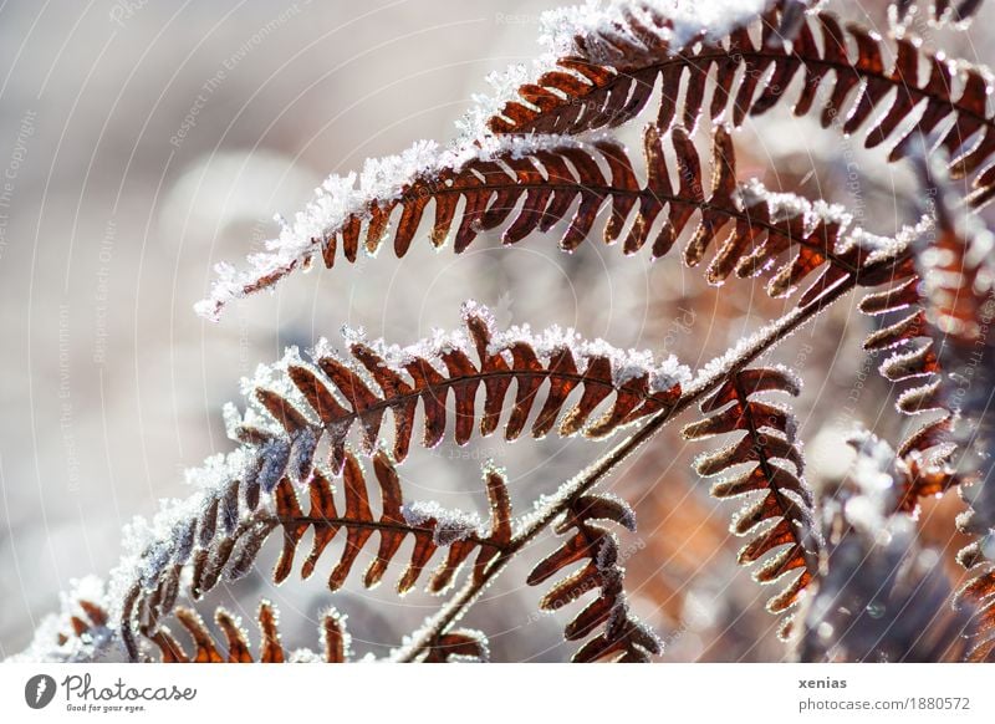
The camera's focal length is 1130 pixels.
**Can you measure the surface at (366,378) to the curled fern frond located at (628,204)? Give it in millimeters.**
32mm.

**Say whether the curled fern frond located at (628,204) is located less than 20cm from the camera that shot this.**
Yes.

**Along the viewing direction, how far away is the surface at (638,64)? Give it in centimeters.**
11.0cm.

